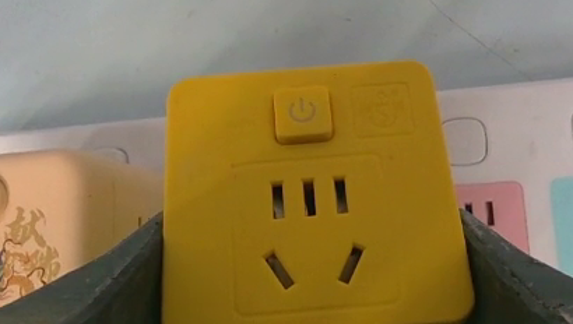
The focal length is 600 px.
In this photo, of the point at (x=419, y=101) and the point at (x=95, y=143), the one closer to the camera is the point at (x=419, y=101).
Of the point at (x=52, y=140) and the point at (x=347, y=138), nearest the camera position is the point at (x=347, y=138).
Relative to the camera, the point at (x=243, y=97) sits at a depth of 0.128 m.
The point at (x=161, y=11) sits 0.263 m from the camera.
